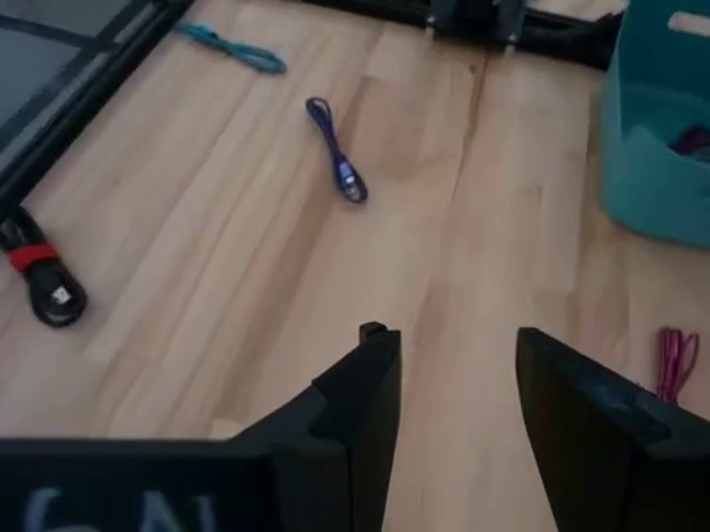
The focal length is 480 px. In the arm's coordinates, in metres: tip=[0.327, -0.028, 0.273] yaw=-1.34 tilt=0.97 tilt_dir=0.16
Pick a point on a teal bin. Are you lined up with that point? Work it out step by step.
Teal bin: pixel (704, 200)
Where the gripper would land, going straight down: (395, 527)
Offset right in the image ≈ 0.263 m
Offset up in the image ≈ 0.253 m
Image right, in the arm's axes = (cos(yaw), sin(yaw)) = (cos(-1.34), sin(-1.34)) = (0.229, -0.973)
Image up, in the arm's axes = (-sin(yaw), cos(yaw)) = (0.973, 0.229)
Move = offset right · image right + offset up · image up = 0.263 · (0.229, -0.973) + 0.253 · (0.973, 0.229) = (0.306, -0.198) m
Target = tip + move = (0.327, -0.028) + (0.306, -0.198) = (0.633, -0.226) m
Length of the move = √(0.306² + (-0.198)²) = 0.364 m
Lined up (within 0.02 m)? 0.364 ≥ 0.02, so no
